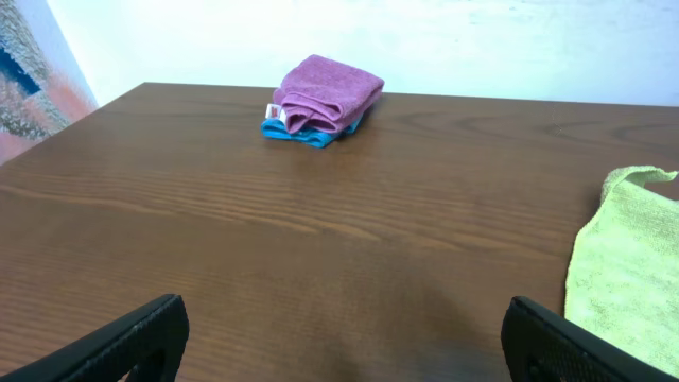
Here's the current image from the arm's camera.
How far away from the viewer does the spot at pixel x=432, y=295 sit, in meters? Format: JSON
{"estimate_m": 0.278}
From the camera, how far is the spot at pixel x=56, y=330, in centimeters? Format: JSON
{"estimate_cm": 26.5}
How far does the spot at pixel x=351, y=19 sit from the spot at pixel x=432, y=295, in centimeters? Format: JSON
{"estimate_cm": 47.3}
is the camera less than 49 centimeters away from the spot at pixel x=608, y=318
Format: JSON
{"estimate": true}
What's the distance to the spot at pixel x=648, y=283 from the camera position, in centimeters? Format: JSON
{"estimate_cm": 27.7}
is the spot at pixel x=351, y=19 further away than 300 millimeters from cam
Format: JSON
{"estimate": true}
